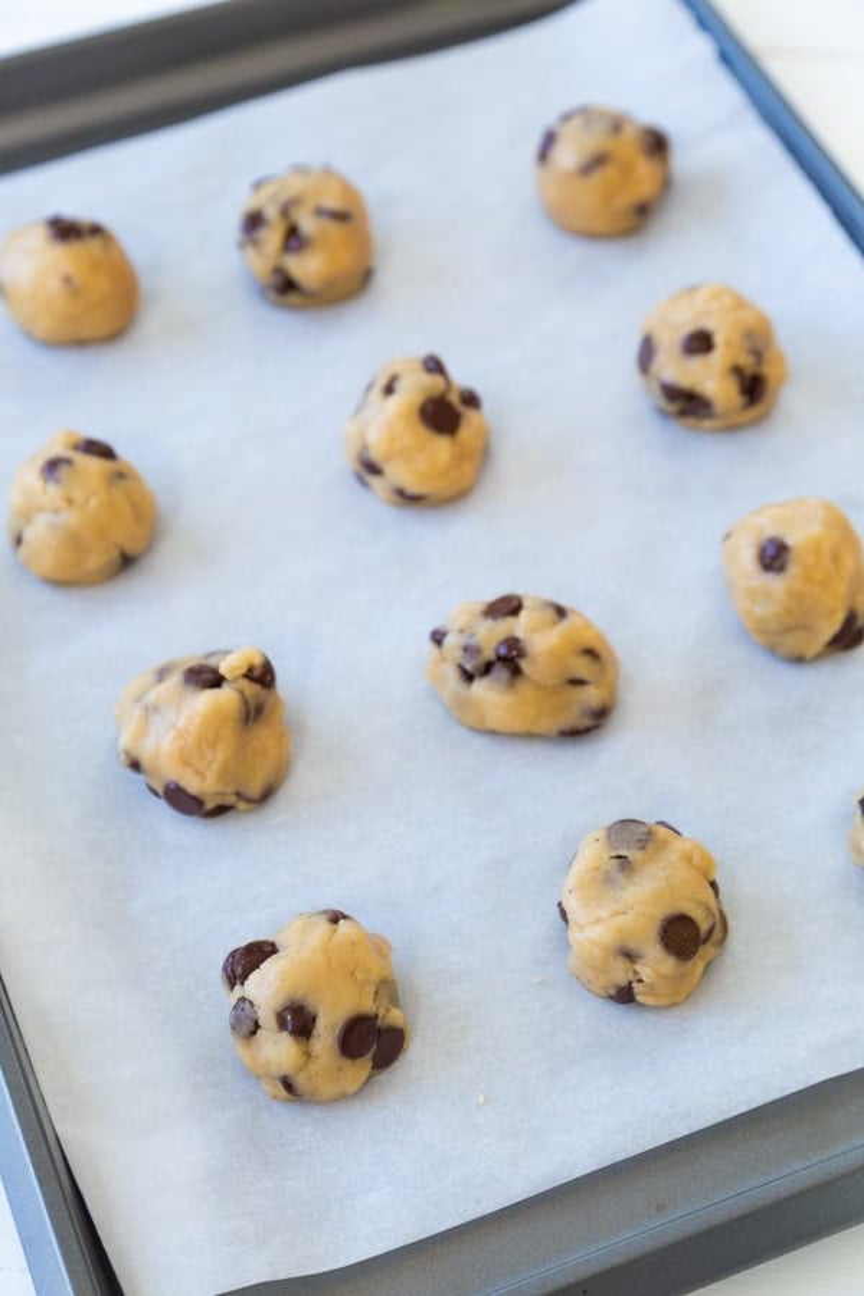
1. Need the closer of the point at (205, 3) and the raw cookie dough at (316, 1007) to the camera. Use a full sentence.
Out of the point at (205, 3) and the raw cookie dough at (316, 1007), closest to the camera is the raw cookie dough at (316, 1007).
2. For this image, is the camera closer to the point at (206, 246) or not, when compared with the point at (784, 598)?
No
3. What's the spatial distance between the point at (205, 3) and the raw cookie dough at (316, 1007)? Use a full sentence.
The raw cookie dough at (316, 1007) lies at a distance from the point at (205, 3) of about 0.314 m.
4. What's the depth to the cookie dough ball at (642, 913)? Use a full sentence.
In camera coordinates, the cookie dough ball at (642, 913) has a depth of 0.507 m.
